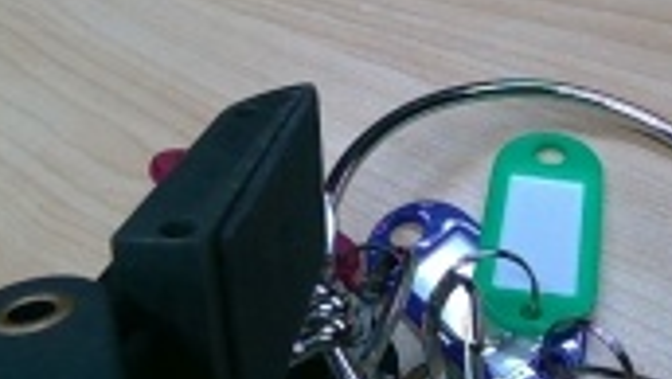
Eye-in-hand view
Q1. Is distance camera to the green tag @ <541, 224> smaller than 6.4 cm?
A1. nope

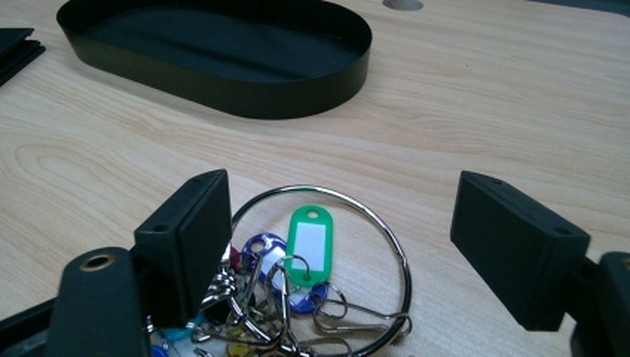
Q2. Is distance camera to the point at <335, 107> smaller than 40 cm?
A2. yep

